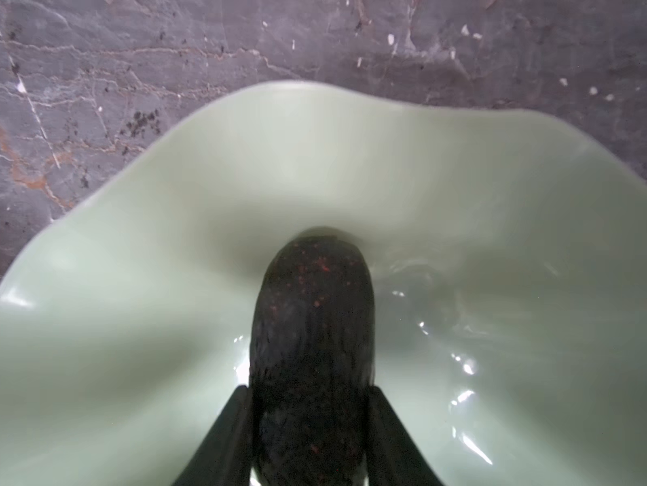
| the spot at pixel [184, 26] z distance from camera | 0.116 m. |
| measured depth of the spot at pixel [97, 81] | 0.117 m. |
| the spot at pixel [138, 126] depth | 0.120 m. |
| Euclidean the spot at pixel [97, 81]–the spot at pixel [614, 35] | 0.223 m. |
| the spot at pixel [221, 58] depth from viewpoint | 0.117 m. |
